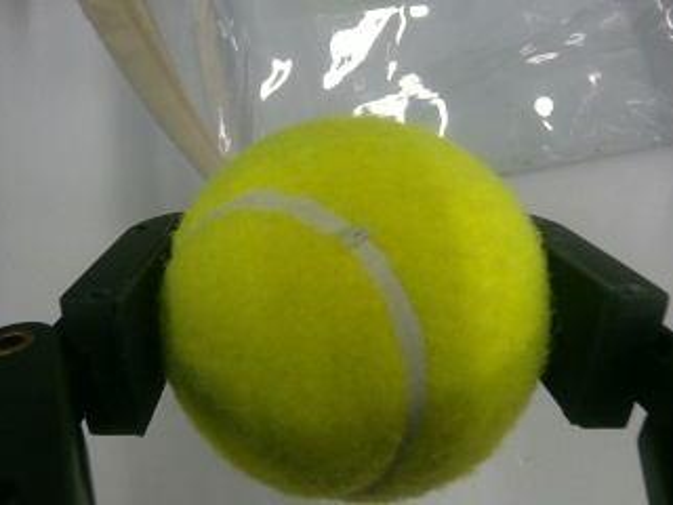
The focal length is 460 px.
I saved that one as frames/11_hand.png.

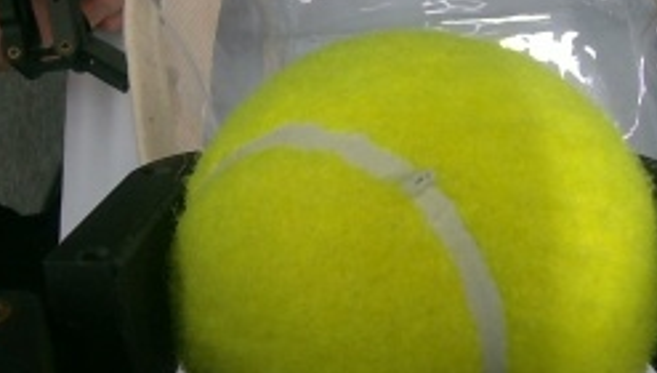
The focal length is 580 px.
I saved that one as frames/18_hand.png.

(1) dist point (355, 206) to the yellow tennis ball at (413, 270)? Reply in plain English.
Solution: Between point (355, 206) and the yellow tennis ball at (413, 270), the distance is 10 mm.
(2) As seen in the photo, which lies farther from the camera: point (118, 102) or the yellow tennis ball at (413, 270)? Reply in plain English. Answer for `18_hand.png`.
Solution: Of point (118, 102) and the yellow tennis ball at (413, 270), the one farther from the camera is point (118, 102).
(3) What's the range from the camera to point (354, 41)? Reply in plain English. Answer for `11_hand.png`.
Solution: The camera sees point (354, 41) at a depth of 244 mm.
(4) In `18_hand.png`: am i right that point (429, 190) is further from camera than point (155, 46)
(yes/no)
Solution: no
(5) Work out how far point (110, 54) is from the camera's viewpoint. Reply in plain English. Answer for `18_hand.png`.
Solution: The picture puts point (110, 54) at a depth of 280 mm.
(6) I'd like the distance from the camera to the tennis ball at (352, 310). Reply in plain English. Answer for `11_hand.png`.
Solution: The tennis ball at (352, 310) is at a depth of 65 mm.
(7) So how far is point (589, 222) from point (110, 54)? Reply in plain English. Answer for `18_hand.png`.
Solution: Between point (589, 222) and point (110, 54), the distance is 260 mm.
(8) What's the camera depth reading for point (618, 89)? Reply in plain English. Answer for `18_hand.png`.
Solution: Point (618, 89) has a depth from the camera of 333 mm.
